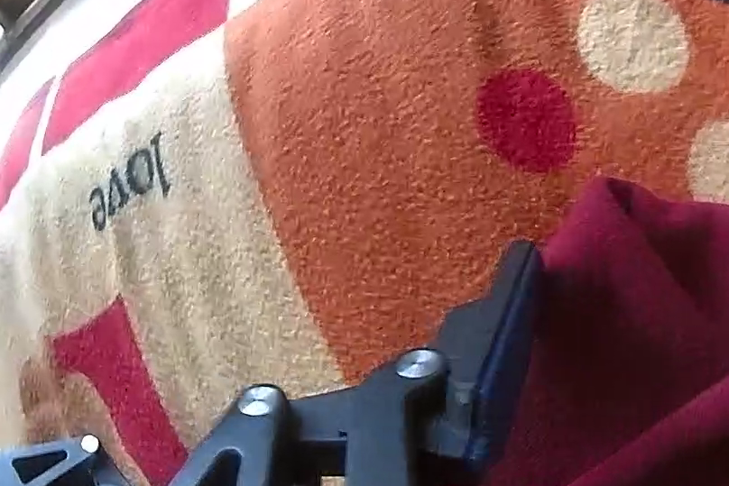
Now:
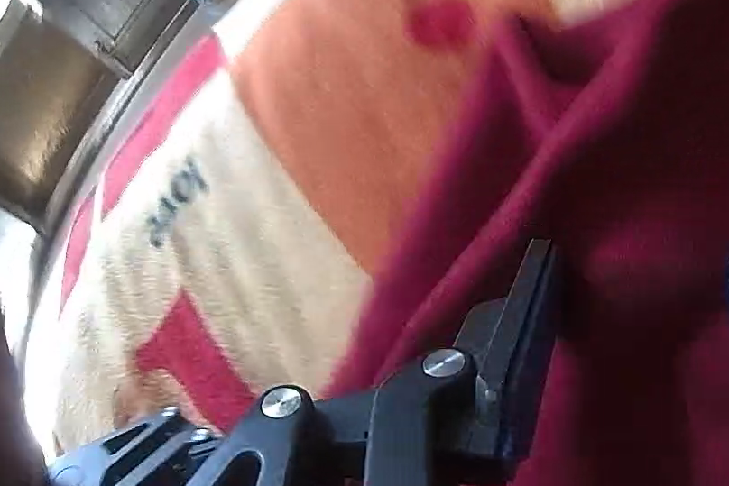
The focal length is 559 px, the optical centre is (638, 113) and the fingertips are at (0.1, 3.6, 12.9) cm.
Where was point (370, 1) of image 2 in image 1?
[434, 36]
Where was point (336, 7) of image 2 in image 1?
[384, 21]
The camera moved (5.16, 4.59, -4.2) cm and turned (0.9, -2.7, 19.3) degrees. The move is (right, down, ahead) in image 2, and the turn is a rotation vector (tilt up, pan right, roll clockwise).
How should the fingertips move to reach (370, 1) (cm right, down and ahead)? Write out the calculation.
Same point in image 1: (434, 36)
Lens distortion: too large to triangulate
Depth by eye ≈ 20.6 cm
Right of the camera ≈ -10.9 cm
Down from the camera ≈ -4.6 cm
From the fingertips = (right, down, depth) - fingertips = (-10.9, -4.6, 20.6) - (0.1, 3.6, 12.9) = (-11.0, -8.2, 7.7) cm
Between the fingers? no
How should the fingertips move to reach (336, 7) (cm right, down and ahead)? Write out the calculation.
Same point in image 1: (384, 21)
Lens distortion: too large to triangulate
Depth by eye ≈ 21.0 cm
Right of the camera ≈ -12.9 cm
Down from the camera ≈ -4.5 cm
From the fingertips = (right, down, depth) - fingertips = (-12.9, -4.5, 21.0) - (0.1, 3.6, 12.9) = (-13.0, -8.1, 8.1) cm
Between the fingers? no
